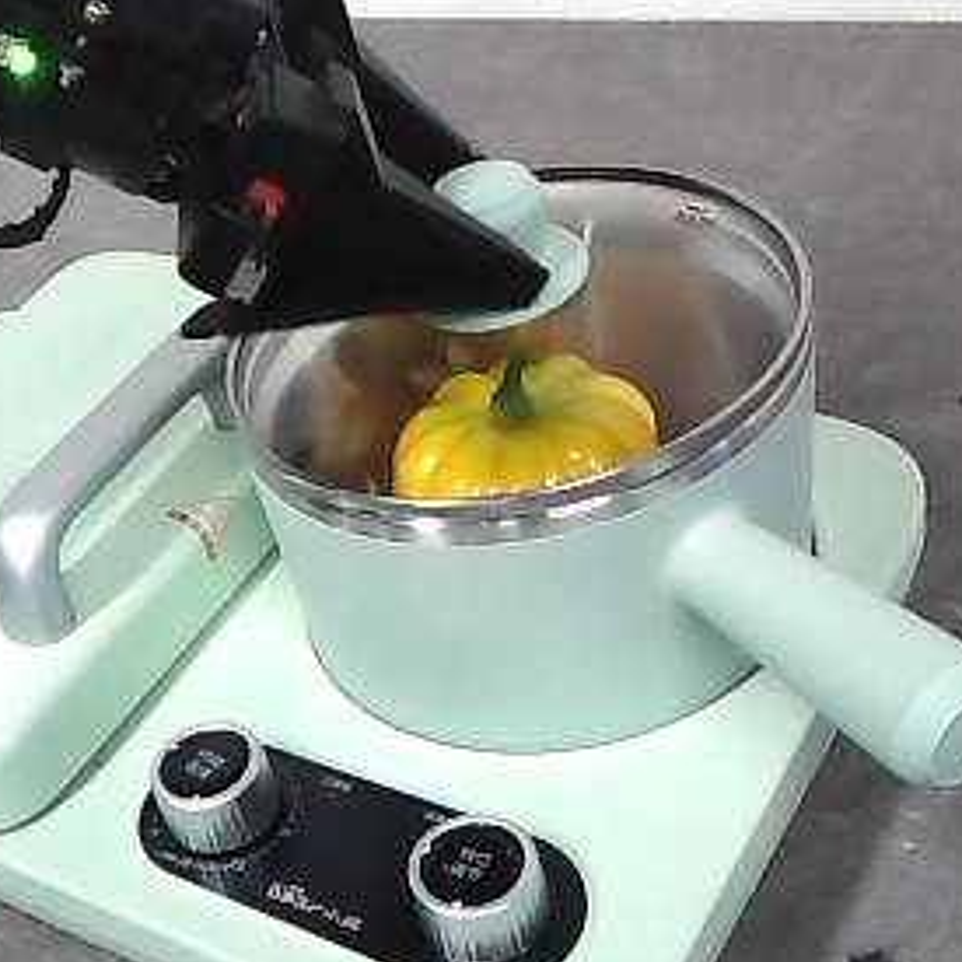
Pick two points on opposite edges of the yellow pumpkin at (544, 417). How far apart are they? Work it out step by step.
True size ≈ 7.3 cm
Endpoints: (396, 442), (645, 401)
Size in pixels = √((645 − 396)² + (442 − 401)²) = 252 px
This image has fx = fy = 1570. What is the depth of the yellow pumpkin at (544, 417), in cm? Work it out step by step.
Distance = focal length × true size / size in pixels = 1570 × 7.3 / 252 = 45.5 cm
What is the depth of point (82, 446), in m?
0.471
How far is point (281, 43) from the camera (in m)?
0.379
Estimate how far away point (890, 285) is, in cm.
62.7
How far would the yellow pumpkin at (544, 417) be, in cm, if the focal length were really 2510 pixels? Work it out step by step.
Distance = focal length × true size / size in pixels = 2510 × 7.3 / 252 = 72.7 cm
